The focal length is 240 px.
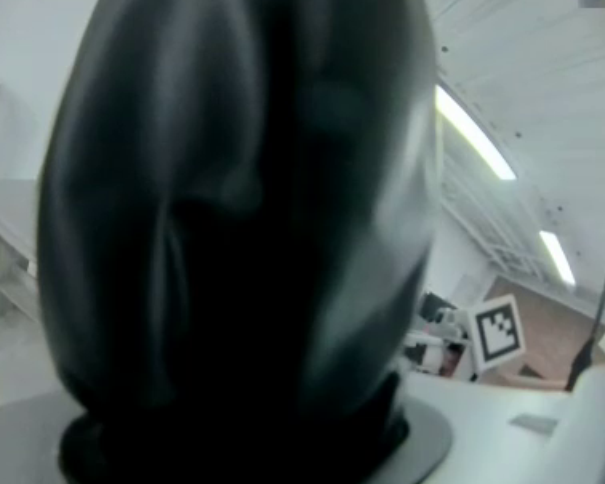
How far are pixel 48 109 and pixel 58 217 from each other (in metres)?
1.380

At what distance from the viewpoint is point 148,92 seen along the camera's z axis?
0.191ft

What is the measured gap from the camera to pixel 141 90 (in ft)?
0.189

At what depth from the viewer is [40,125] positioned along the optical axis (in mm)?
657

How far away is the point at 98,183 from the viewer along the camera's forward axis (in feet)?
0.185

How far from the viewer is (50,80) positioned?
622mm

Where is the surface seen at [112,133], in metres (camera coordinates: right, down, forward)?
(-0.057, -0.035, 0.057)

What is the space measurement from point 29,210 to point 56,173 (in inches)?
38.03

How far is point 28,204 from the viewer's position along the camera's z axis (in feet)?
1.696

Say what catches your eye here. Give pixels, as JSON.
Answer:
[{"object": "umbrella", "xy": [239, 205]}]

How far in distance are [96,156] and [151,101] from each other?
25 millimetres

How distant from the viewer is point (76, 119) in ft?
0.166

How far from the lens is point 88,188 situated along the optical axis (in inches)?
2.17

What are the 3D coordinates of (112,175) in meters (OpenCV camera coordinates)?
(-0.057, -0.021, 0.058)
